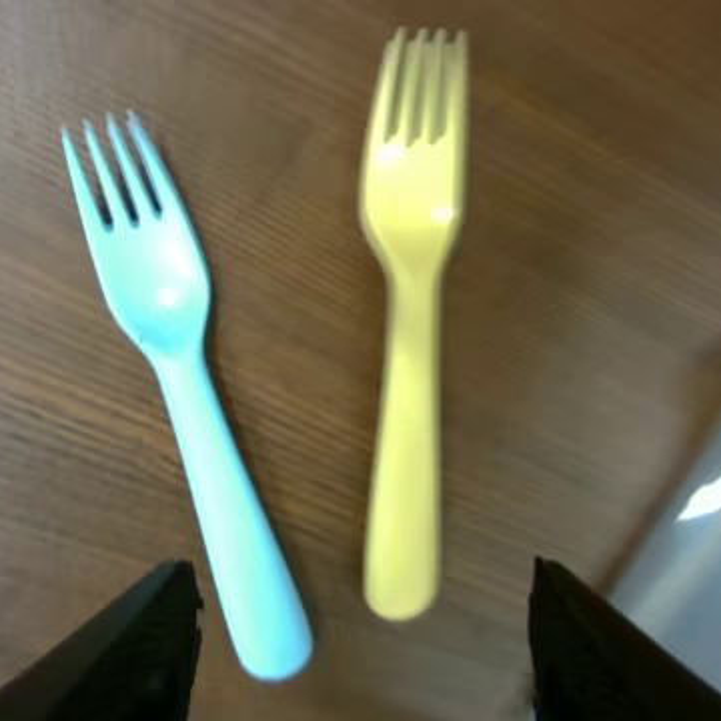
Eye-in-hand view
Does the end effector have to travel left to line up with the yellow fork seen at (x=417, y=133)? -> No.
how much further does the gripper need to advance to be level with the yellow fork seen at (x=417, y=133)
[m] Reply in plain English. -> Moving straight along its axis, the tool tip reaches the level of the yellow fork seen at (x=417, y=133) after 0.108 metres.
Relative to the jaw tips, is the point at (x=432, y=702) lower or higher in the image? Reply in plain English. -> In the image, the point at (x=432, y=702) appears lower than the jaw tips.
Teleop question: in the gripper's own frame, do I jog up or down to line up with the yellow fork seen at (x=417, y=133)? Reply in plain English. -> In the gripper's frame, pointing straight at the yellow fork seen at (x=417, y=133) requires the gripper to move up.
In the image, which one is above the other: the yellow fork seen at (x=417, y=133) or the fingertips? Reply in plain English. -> The yellow fork seen at (x=417, y=133) appears above the fingertips in the image.
